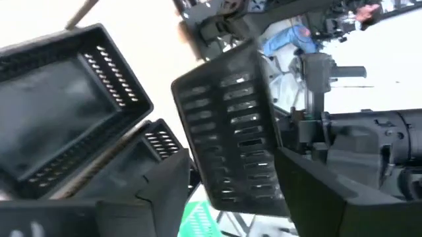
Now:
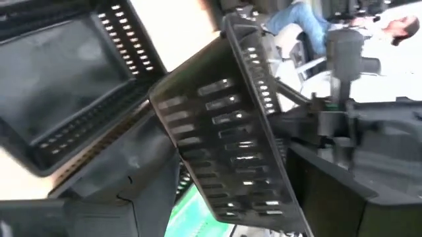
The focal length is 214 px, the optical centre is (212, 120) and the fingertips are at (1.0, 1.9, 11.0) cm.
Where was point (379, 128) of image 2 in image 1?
[348, 132]
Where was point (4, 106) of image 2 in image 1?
out of view
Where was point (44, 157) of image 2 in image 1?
[32, 190]
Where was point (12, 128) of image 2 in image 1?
[0, 167]
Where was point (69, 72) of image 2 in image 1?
[59, 108]
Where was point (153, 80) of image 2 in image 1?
[138, 110]
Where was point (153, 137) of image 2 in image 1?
[140, 162]
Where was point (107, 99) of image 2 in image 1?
[95, 130]
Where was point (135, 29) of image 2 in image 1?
[119, 65]
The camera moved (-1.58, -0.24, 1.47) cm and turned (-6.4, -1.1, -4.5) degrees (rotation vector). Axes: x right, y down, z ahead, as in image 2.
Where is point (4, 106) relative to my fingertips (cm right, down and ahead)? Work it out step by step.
Same point in image 1: out of view, so can't triangulate
Estimated depth ≈ 19.1 cm
Right of the camera ≈ -18.8 cm
Down from the camera ≈ -1.3 cm
Offset = (right, down, depth) − fingertips = (-18.8, -1.3, 19.1) − (1.0, 1.9, 11.0) = (-19.8, -3.2, 8.1) cm
Between the fingers? no
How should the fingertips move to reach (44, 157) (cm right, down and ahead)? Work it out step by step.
Same point in image 1: (32, 190)
Lens distortion: small
With the camera's turn undone = (32, 190) rotated by (6.4, 1.1, 4.5) degrees = (40, 150)
Disparity in y = 150 − 157 = -7 px, too small to triangulate
Estimated depth ≈ 17.7 cm
Right of the camera ≈ -14.1 cm
Down from the camera ≈ 3.0 cm
Offset = (right, down, depth) − fingertips = (-14.1, 3.0, 17.7) − (1.0, 1.9, 11.0) = (-15.1, 1.1, 6.7) cm
Between the fingers? no
